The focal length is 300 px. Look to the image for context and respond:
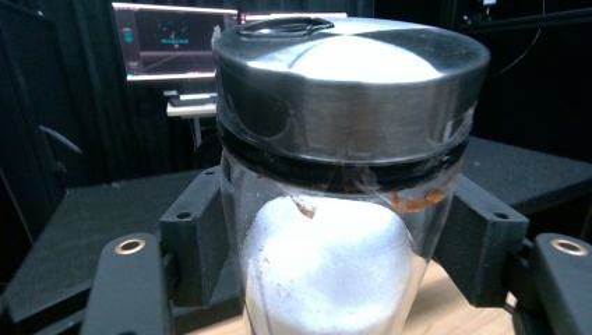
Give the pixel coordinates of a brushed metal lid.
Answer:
(349, 84)

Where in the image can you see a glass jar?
(335, 272)

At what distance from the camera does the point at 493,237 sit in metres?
0.070

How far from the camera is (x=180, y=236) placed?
7.0 centimetres
